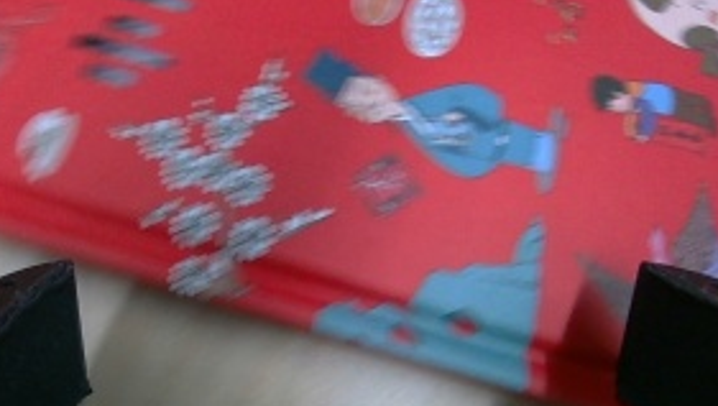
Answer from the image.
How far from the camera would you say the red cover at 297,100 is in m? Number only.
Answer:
0.107
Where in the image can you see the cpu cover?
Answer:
Not in frame
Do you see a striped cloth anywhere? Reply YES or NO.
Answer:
NO
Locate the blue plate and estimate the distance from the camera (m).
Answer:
No blue plate visible
